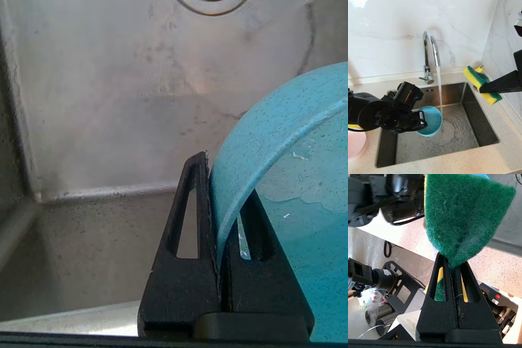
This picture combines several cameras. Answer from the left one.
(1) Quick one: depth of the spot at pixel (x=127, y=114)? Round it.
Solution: roughly 39 cm
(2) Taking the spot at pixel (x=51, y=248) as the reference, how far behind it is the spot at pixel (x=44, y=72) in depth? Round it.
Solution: roughly 5 cm
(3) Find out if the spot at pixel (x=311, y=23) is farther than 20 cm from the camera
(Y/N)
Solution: Y
